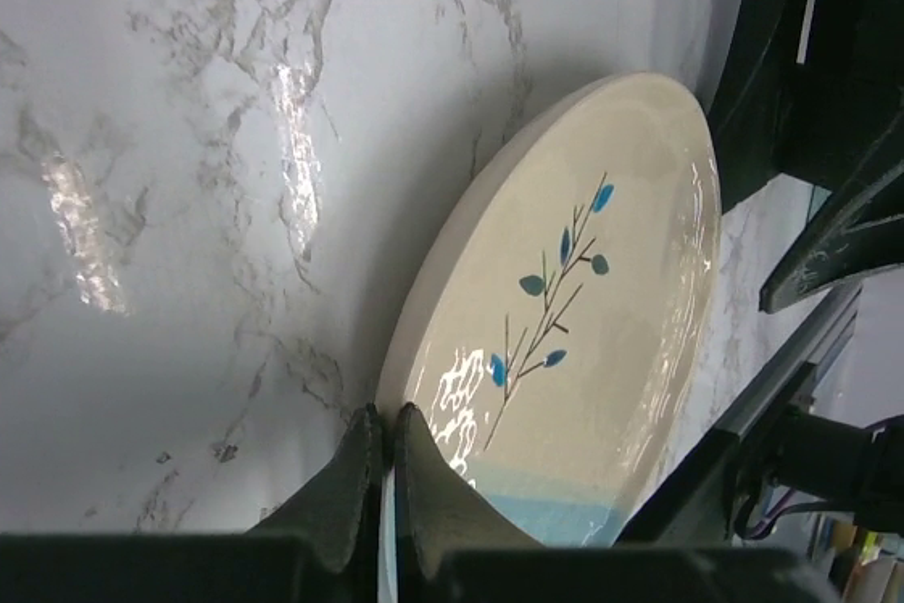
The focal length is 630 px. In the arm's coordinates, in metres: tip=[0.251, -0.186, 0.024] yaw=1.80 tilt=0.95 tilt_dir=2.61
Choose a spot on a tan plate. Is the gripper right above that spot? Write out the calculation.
Tan plate: pixel (547, 336)
Where the gripper would land: (341, 402)
Error right in the image: about 0.085 m
Error up in the image: about 0.004 m
Image right, in the arm's axes = (cos(yaw), sin(yaw)) = (cos(1.80), sin(1.80)) = (-0.227, 0.974)
Image up, in the arm's axes = (-sin(yaw), cos(yaw)) = (-0.974, -0.227)
Move = error right * image right + error up * image up = 0.085 * (-0.227, 0.974) + 0.004 * (-0.974, -0.227) = (-0.023, 0.082) m
Goal = tip + move = (0.251, -0.186) + (-0.023, 0.082) = (0.228, -0.104) m
Length of the move = sqrt((-0.023)^2 + 0.082^2) = 0.085 m
Lined up (within 0.02 m)? 0.085 >= 0.02, so no
